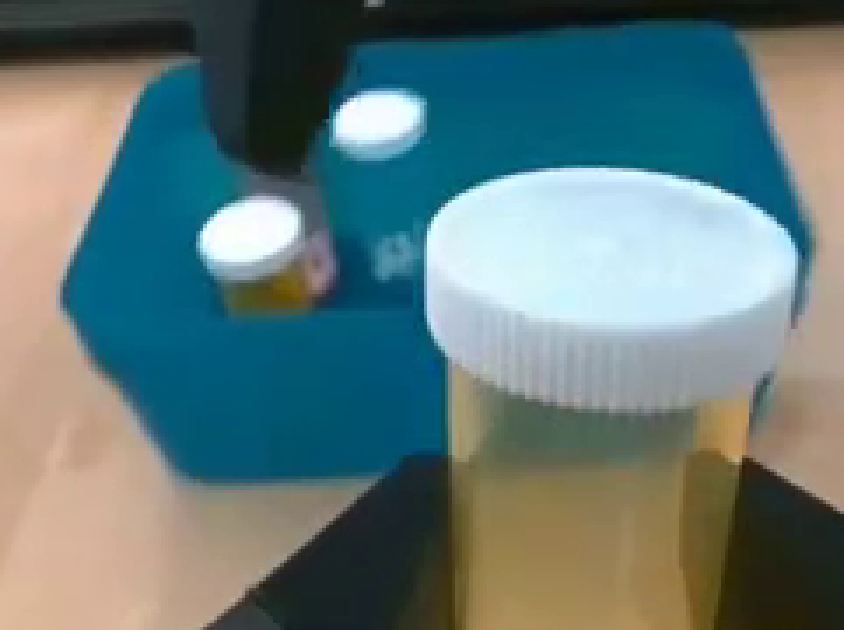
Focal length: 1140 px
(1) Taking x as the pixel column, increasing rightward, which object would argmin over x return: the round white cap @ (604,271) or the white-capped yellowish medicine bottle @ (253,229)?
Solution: The white-capped yellowish medicine bottle.
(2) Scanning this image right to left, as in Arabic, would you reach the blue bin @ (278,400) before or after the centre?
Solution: After.
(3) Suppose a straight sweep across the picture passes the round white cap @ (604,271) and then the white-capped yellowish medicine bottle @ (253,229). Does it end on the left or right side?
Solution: Left.
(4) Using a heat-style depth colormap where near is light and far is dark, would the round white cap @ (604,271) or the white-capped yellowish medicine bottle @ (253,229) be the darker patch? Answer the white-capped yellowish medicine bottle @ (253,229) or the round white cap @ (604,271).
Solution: The white-capped yellowish medicine bottle.
